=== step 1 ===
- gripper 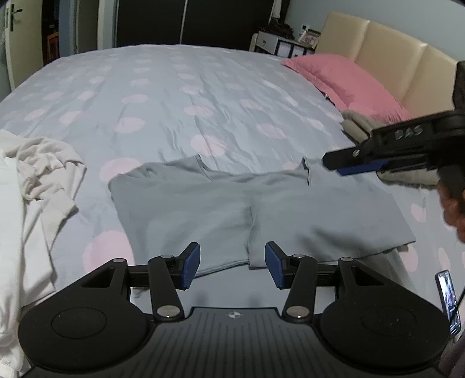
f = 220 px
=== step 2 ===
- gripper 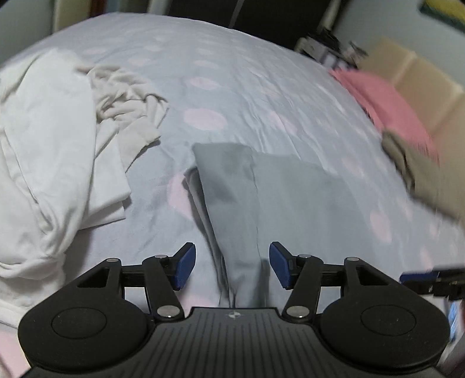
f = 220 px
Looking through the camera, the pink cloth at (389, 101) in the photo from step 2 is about 86 centimeters away.
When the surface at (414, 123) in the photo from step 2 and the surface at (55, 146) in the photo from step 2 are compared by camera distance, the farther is the surface at (414, 123) in the photo from step 2.
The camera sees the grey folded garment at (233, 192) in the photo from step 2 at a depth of 20 centimeters.
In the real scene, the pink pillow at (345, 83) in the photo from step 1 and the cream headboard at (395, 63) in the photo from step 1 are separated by 45 centimeters, point to point.
